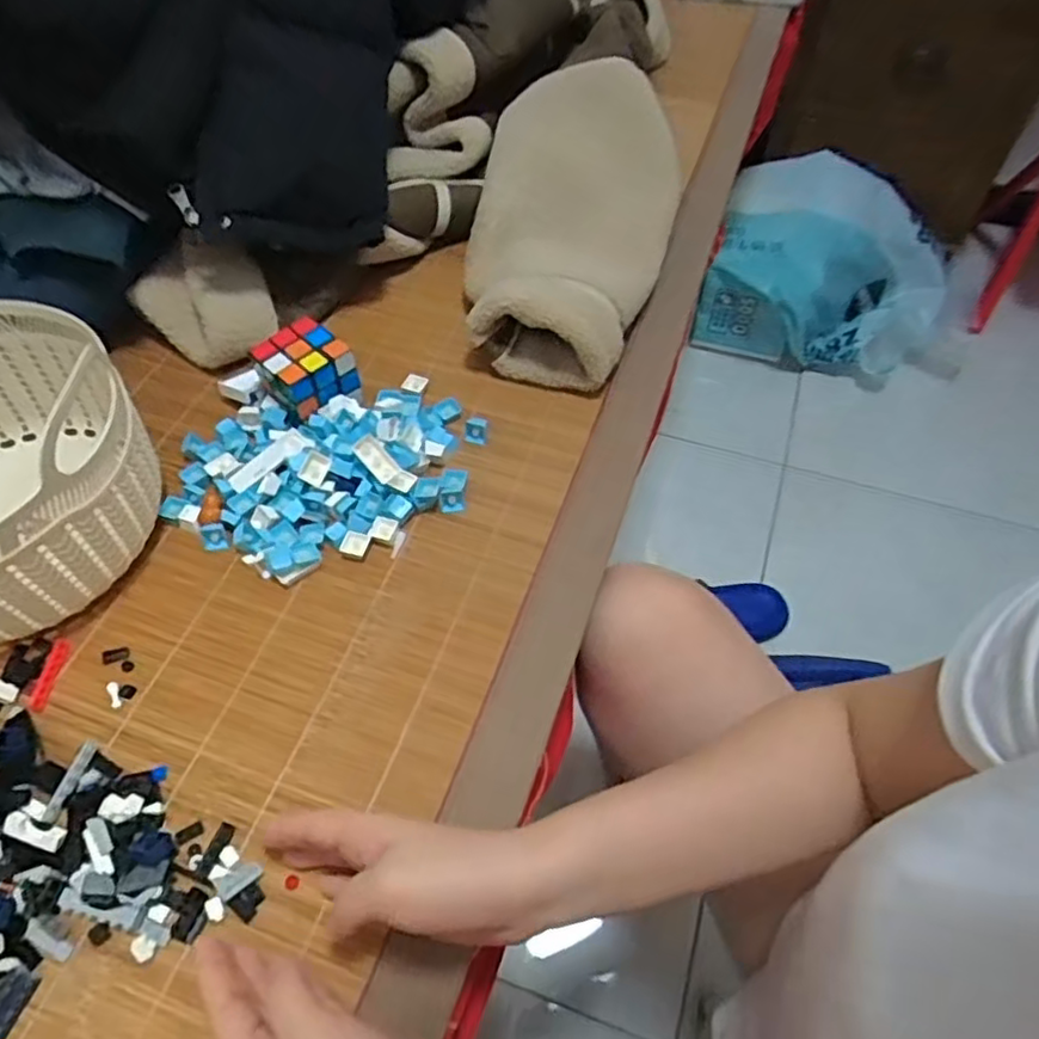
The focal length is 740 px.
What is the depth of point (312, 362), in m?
0.57
